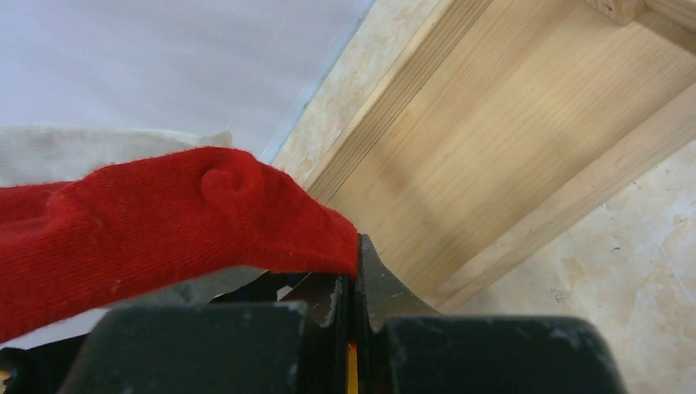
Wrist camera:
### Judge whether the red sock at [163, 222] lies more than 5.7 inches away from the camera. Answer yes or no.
No.

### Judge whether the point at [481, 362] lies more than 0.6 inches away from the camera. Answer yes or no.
Yes.

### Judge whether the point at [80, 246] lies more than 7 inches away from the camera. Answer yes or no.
No.

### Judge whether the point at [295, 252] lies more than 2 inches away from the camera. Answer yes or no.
Yes.

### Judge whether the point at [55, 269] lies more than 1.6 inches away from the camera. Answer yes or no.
Yes.

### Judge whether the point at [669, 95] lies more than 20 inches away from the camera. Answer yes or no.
No.

